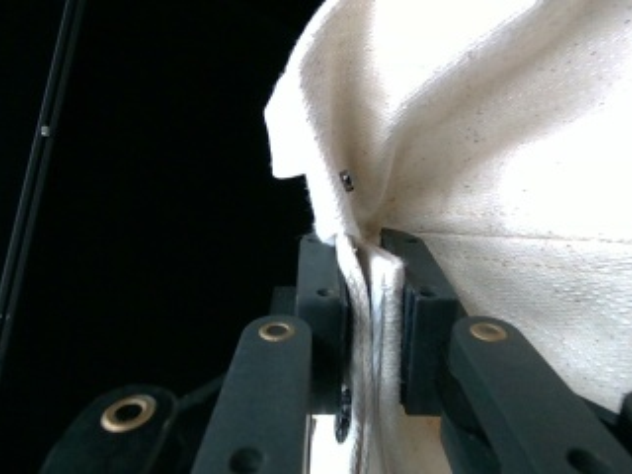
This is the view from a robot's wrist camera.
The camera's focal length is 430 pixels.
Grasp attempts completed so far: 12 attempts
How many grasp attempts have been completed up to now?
12 grasp attempts have been completed so far.

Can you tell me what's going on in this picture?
A dark robotic gripper is pinching a fold of cream-coloured woven fabric against a mostly black background.

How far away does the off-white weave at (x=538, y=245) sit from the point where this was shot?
approximately 0.168 m

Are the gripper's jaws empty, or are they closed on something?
Closed on something

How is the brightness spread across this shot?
Bright on the right, very dark on the left

